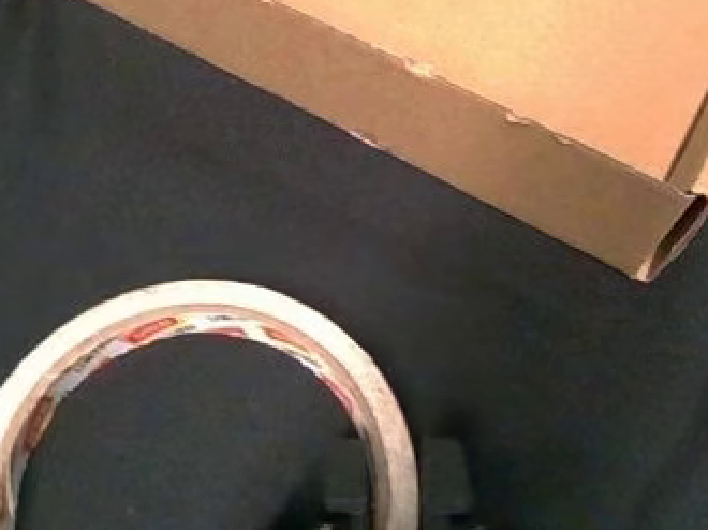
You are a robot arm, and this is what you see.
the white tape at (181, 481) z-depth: 18.4 centimeters
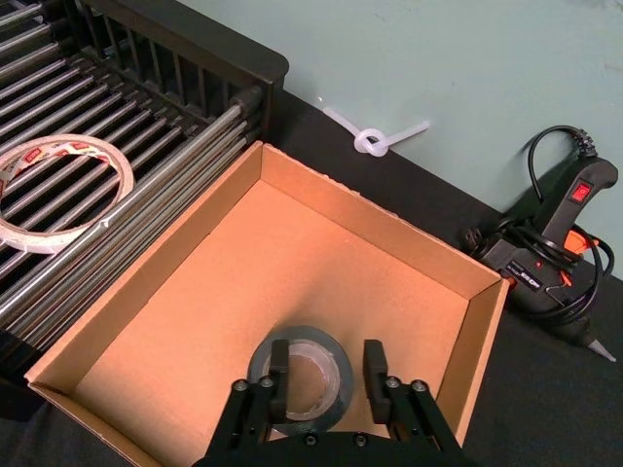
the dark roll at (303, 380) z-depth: 23.4 centimeters
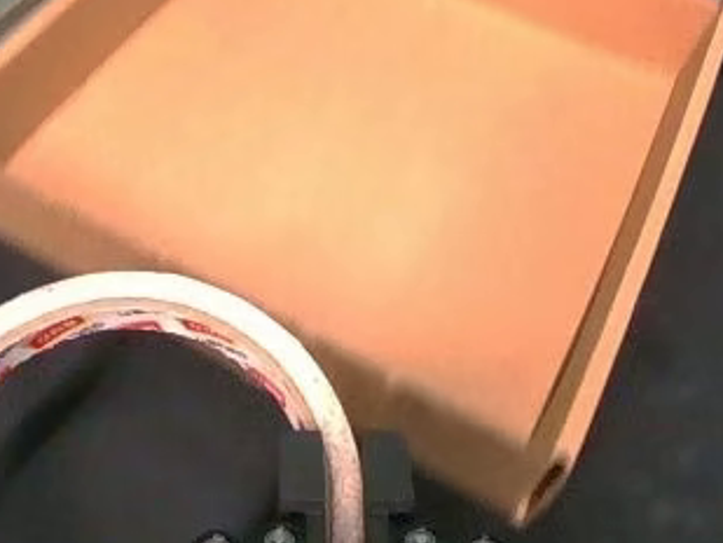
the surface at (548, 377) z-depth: 27.8 centimeters
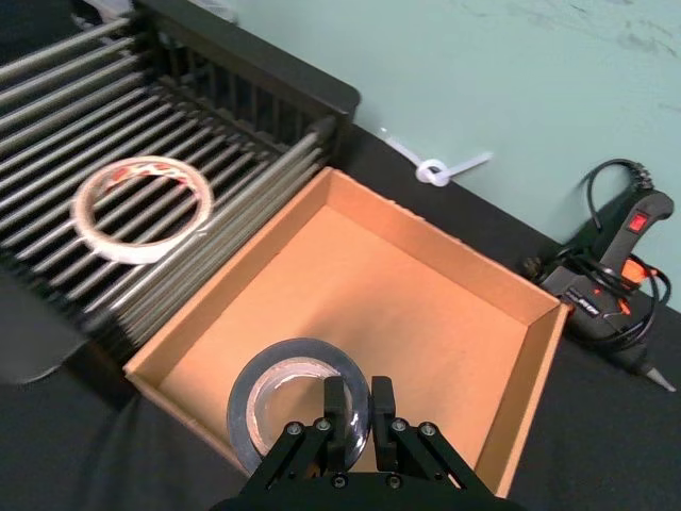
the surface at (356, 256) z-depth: 33.0 centimeters
